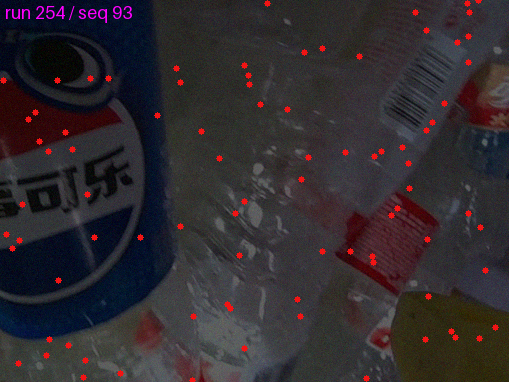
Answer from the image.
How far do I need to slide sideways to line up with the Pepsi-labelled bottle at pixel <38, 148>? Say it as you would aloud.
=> left three centimetres
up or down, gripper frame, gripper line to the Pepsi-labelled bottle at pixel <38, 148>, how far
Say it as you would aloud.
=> up three centimetres
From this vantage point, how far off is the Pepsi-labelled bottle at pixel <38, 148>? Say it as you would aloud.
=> nine centimetres
